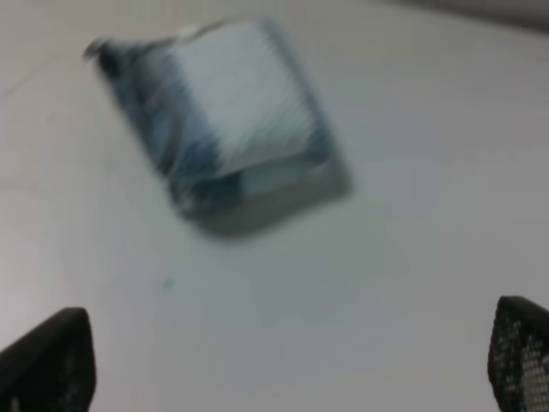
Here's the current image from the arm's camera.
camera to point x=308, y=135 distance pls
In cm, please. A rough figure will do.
approx. 45 cm
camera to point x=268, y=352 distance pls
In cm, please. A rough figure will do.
approx. 41 cm
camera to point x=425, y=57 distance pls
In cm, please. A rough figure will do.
approx. 59 cm
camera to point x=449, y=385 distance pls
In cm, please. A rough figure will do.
approx. 41 cm
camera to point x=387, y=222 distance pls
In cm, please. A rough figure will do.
approx. 48 cm
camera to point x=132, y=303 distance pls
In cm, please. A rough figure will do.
approx. 43 cm
